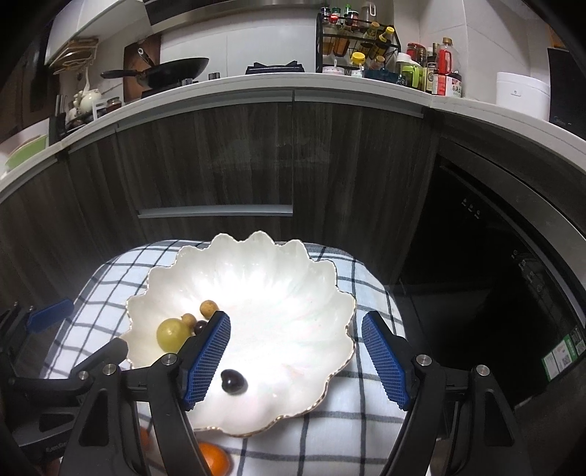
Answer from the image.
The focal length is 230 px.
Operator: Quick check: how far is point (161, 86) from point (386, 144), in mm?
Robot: 848 mm
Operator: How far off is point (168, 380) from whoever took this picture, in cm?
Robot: 6.1 cm
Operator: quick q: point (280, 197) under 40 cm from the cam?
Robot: no
